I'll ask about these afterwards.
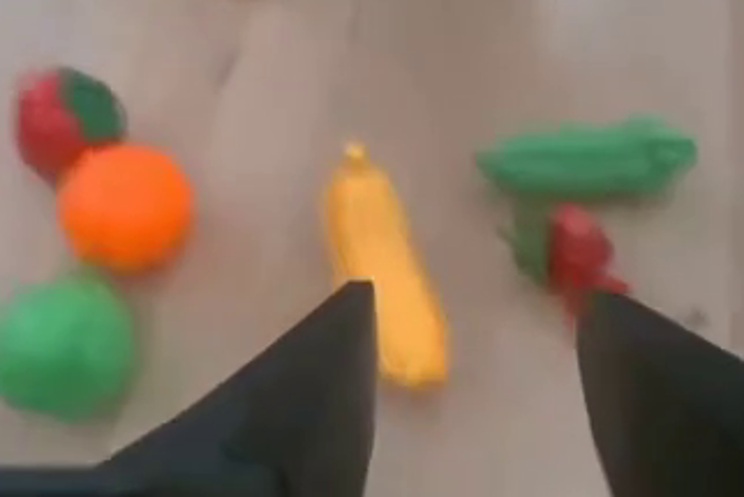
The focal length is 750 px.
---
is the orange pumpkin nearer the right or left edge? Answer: left
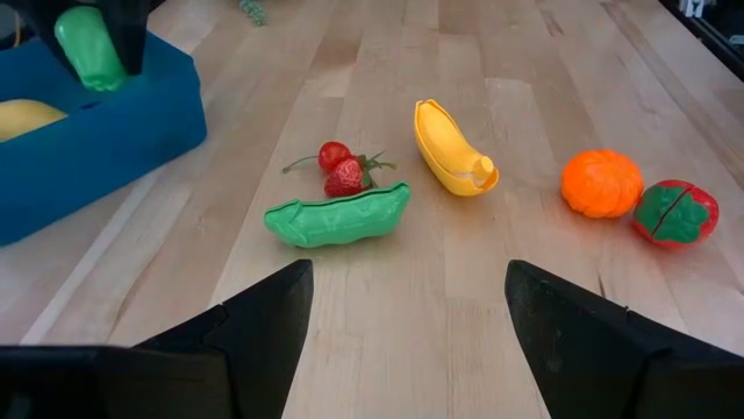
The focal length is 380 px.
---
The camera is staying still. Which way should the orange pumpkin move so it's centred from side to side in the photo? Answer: left
